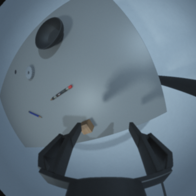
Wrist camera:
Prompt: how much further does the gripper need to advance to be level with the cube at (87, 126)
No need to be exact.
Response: 77 millimeters

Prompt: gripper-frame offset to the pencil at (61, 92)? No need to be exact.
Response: 138 millimeters left / 62 millimeters up / 99 millimeters forward

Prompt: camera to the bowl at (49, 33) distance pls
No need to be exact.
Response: 204 millimeters

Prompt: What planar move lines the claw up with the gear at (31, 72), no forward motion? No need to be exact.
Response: 284 millimeters left / 144 millimeters up

